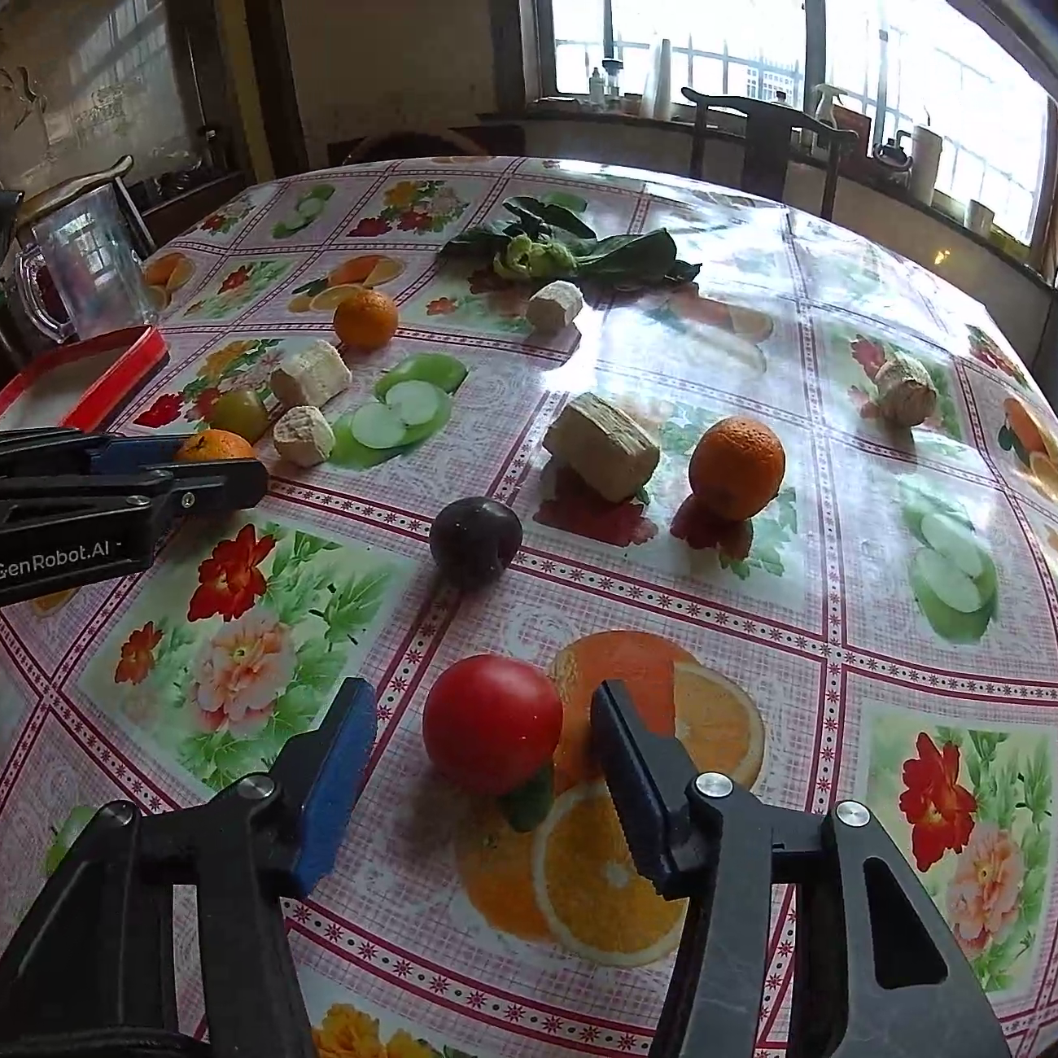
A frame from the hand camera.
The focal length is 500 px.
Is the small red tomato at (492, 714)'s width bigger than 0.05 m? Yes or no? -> no
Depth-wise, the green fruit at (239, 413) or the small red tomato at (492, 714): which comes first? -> the small red tomato
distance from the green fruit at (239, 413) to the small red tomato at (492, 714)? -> 17.1 cm
